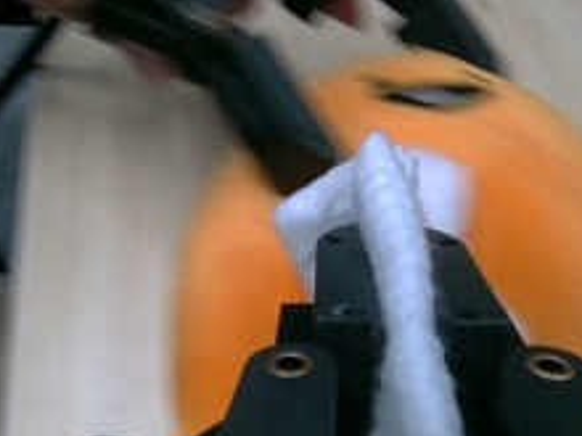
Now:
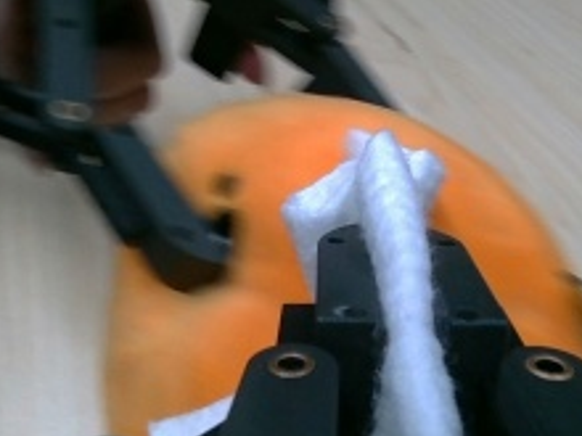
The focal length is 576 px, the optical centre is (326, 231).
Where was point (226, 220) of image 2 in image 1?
moved
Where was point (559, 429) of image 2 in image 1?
on the gripper
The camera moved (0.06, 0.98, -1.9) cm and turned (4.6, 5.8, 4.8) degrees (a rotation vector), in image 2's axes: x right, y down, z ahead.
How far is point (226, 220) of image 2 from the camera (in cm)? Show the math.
Same point in image 1: it moved, so can't triangulate
Depth by eye ≈ 11.4 cm
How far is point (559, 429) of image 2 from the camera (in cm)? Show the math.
Same point in image 1: it moves with the camera, so can't triangulate
Depth by eye ≈ 5.7 cm
